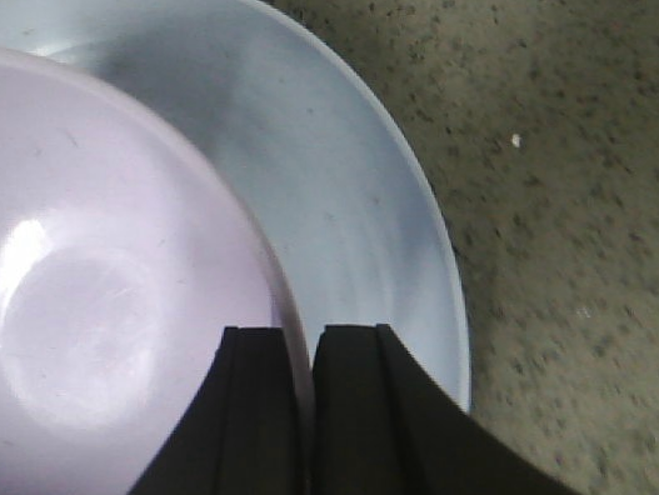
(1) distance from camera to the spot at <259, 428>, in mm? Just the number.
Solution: 87
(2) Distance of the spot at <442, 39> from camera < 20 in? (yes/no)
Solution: yes
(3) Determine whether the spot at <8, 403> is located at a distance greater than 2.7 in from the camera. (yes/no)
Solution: yes
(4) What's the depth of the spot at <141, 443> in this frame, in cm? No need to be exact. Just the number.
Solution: 16
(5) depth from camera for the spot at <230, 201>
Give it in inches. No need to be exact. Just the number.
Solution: 5
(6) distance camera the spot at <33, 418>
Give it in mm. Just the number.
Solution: 167
